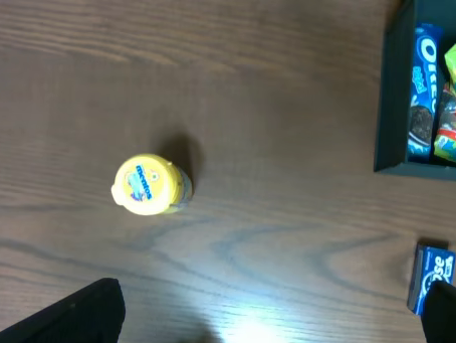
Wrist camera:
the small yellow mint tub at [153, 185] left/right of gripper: left
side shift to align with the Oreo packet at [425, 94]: 6.7 inches to the right
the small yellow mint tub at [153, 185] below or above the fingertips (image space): above
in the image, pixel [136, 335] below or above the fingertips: below
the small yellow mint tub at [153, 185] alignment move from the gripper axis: 4.2 inches to the left and 2.4 inches down
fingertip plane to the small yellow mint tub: 7.5 inches
